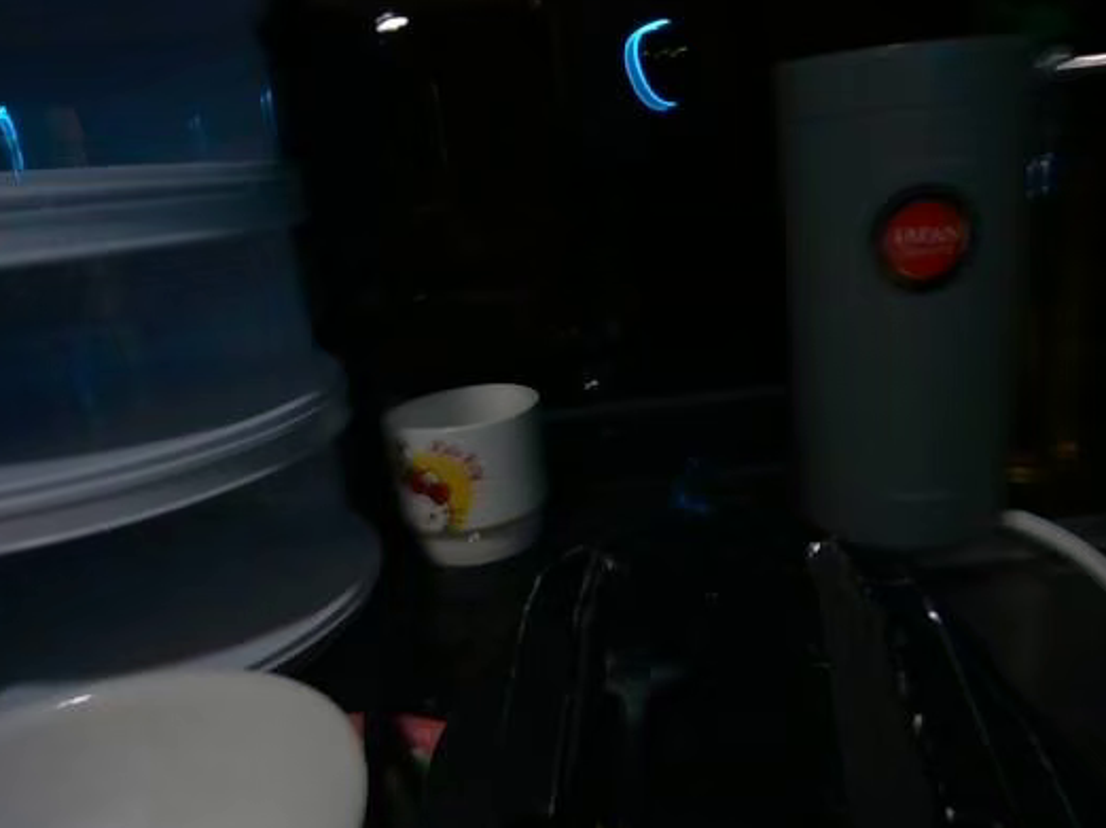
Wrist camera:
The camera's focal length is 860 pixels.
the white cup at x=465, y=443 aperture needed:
77 millimetres
